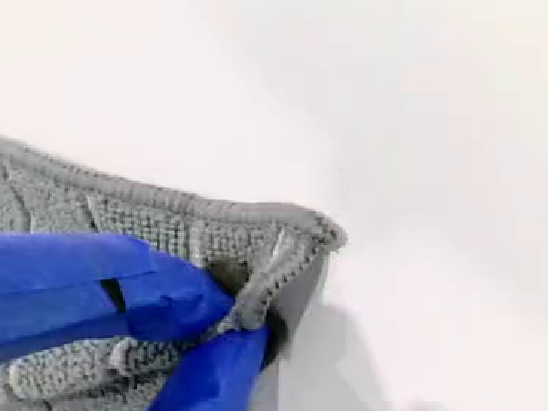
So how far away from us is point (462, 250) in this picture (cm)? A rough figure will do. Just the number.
12
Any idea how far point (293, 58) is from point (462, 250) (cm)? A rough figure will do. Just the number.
5
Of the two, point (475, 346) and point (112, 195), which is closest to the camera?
point (475, 346)
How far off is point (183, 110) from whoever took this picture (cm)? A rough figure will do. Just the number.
14
